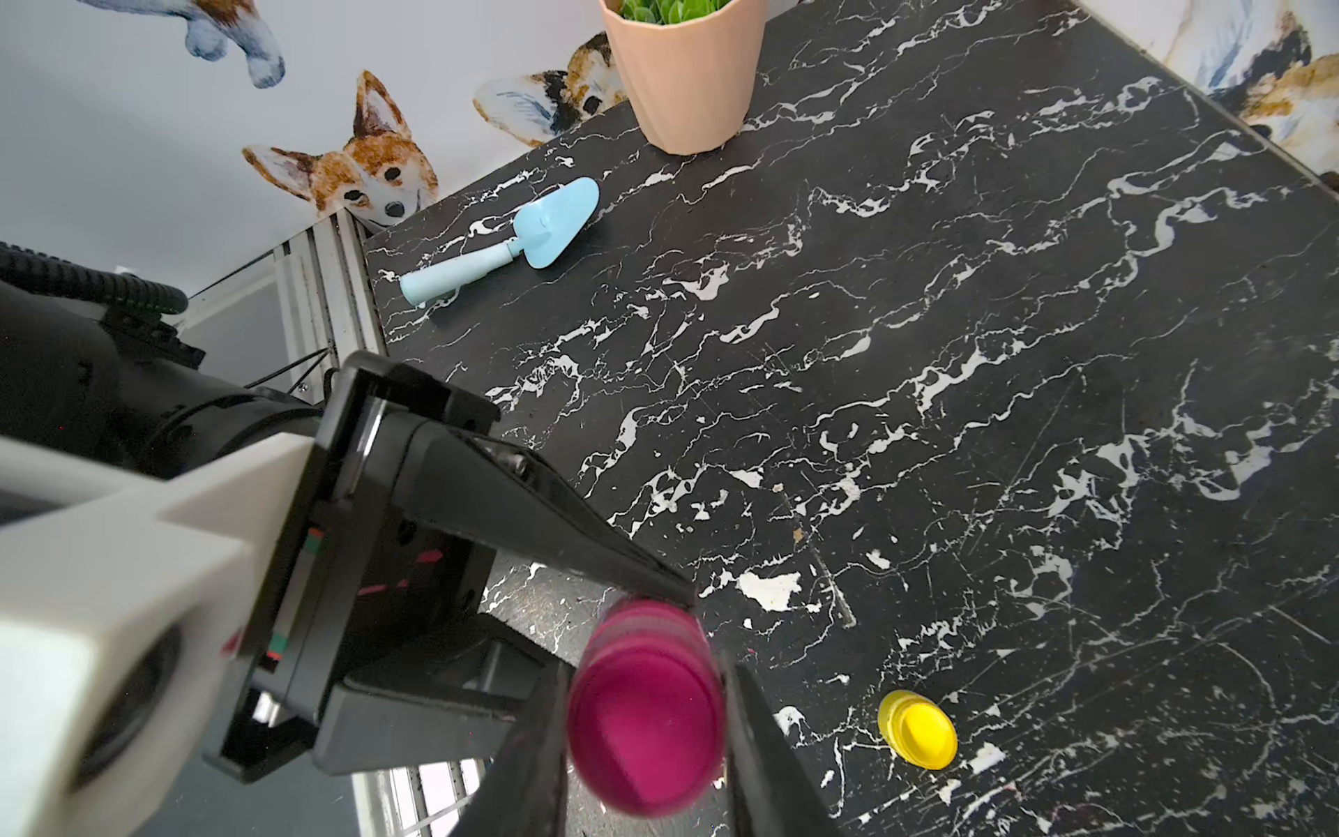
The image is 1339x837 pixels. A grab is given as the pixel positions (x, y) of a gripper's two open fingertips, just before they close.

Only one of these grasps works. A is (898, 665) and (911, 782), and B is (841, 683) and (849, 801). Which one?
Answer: A

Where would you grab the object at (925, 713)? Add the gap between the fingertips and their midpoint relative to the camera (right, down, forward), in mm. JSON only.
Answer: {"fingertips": [[886, 767], [930, 680]], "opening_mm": 53, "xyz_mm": [152, 164, 275]}

